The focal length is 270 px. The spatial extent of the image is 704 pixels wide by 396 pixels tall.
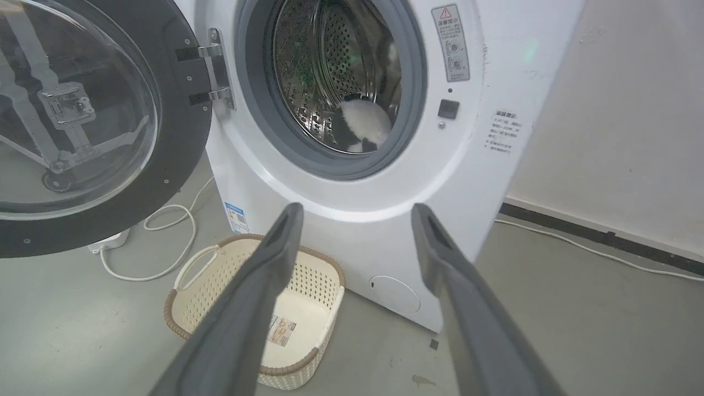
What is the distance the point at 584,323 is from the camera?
611mm

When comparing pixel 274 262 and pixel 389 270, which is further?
pixel 389 270

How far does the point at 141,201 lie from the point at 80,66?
241 millimetres

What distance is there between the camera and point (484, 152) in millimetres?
325

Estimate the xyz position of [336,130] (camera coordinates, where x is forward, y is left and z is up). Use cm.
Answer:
(67.8, 3.5, 16.5)

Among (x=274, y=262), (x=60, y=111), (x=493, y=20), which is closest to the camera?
(x=274, y=262)

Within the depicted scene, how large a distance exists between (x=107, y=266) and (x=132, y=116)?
1.944 feet

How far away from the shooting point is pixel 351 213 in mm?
516

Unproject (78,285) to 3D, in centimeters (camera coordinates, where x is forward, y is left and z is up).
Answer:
(66.4, 70.4, -23.3)

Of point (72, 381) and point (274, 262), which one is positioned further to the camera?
point (72, 381)

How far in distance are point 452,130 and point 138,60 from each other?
17.99 inches

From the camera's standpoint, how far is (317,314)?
2.009 ft

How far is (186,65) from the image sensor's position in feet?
1.444

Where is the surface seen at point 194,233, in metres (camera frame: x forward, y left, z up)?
(0.821, 0.478, -0.116)

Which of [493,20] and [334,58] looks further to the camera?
[334,58]

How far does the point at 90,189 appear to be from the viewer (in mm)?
358

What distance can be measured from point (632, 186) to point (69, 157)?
118.9 cm

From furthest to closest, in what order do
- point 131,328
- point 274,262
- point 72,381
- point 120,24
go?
point 131,328
point 72,381
point 120,24
point 274,262

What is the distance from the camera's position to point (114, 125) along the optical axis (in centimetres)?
35.1

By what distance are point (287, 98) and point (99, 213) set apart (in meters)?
0.394

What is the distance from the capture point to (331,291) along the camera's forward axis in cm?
58.6

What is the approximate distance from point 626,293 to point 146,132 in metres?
1.122

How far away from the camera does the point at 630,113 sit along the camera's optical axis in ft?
2.051
